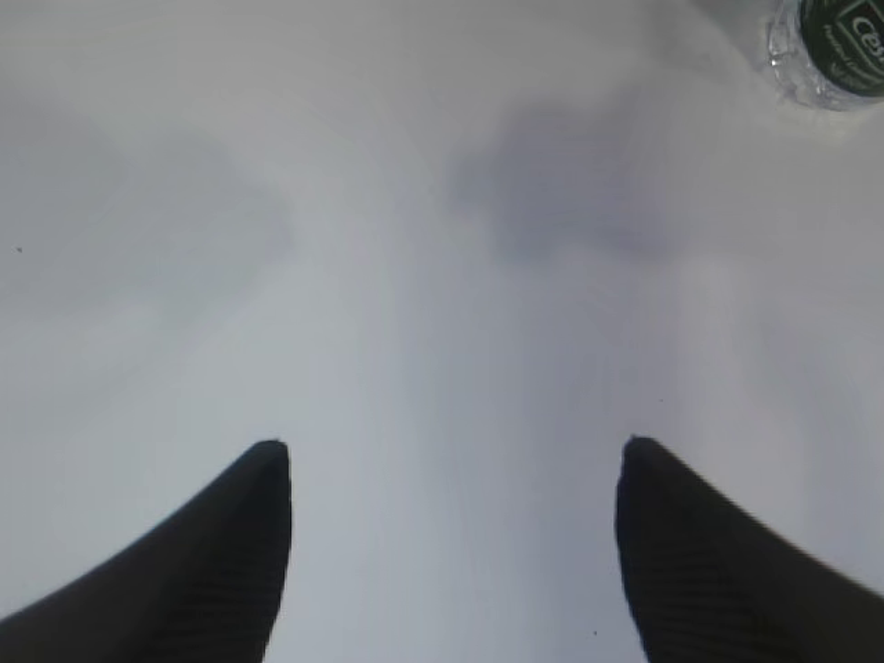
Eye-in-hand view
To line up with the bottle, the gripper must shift right.
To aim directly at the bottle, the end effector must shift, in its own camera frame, up.
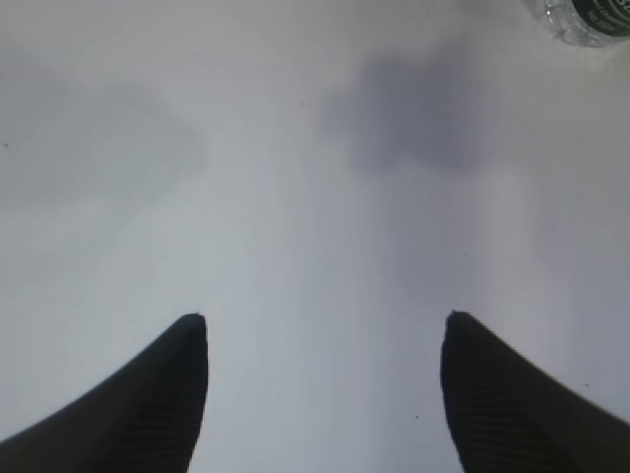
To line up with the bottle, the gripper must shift right.
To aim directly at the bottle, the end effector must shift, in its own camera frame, up.
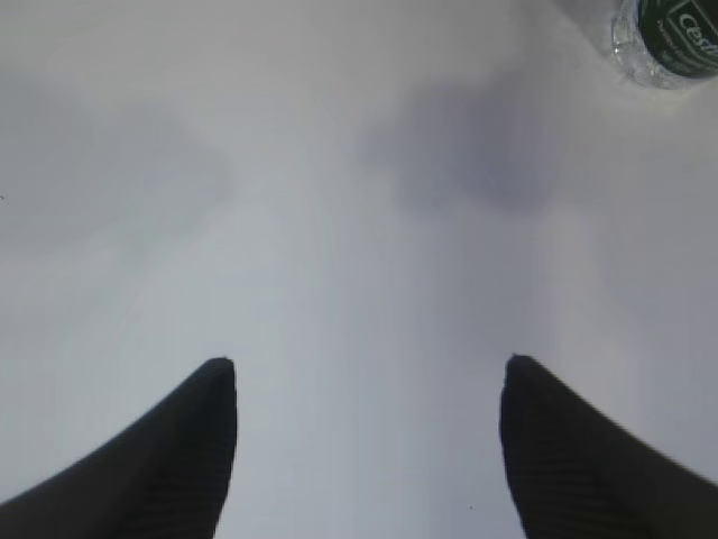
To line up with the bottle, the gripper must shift right.
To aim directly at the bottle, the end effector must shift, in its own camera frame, up.
